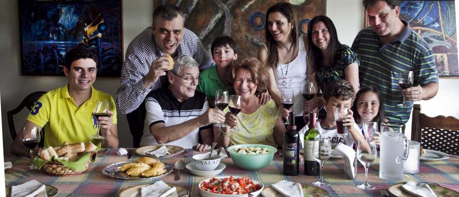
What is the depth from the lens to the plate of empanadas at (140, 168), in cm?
164.7
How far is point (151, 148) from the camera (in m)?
2.08
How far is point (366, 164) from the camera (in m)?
1.50
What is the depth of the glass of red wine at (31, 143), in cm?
171.9
